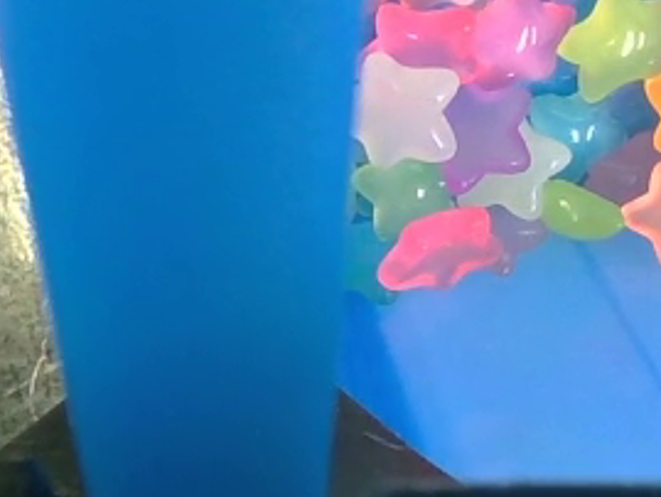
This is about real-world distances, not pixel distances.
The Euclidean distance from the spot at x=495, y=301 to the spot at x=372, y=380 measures 30 mm.
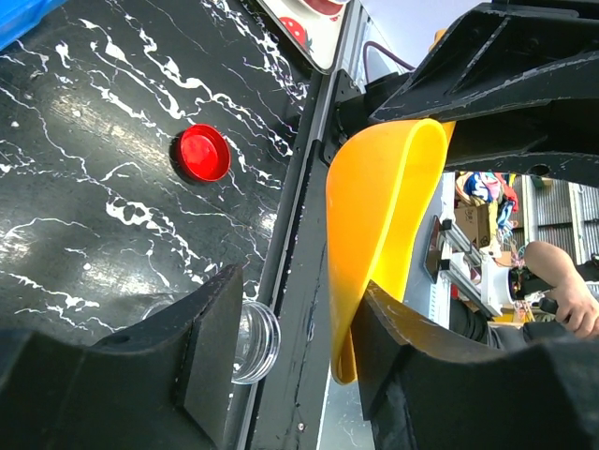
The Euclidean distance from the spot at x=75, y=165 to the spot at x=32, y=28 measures 117 mm.
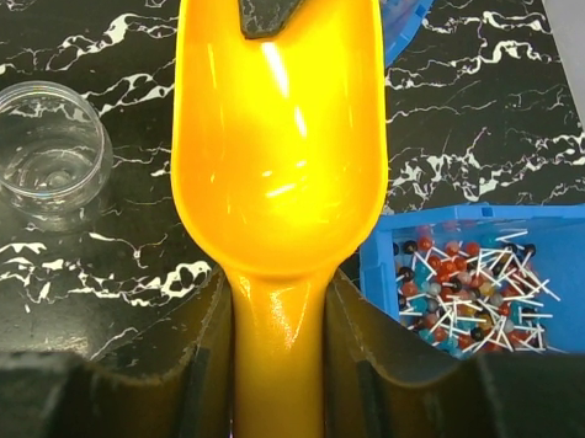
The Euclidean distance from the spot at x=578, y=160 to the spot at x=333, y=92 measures 562 mm.
